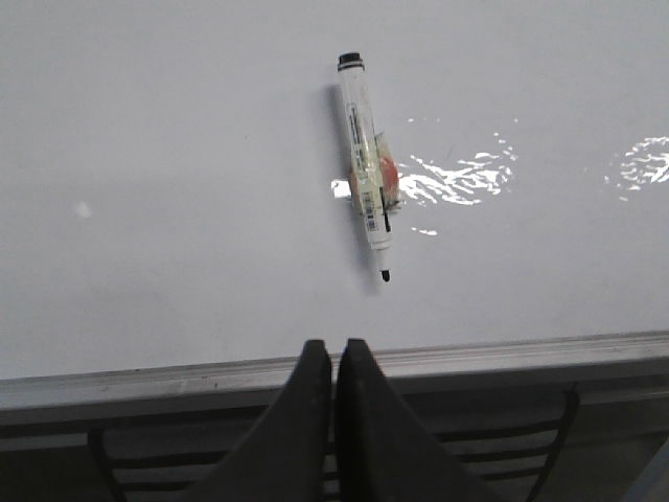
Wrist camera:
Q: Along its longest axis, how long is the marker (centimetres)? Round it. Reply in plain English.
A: Roughly 13 cm at its longest.
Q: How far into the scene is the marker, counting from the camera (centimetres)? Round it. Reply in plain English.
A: The marker sits about 30 cm away.
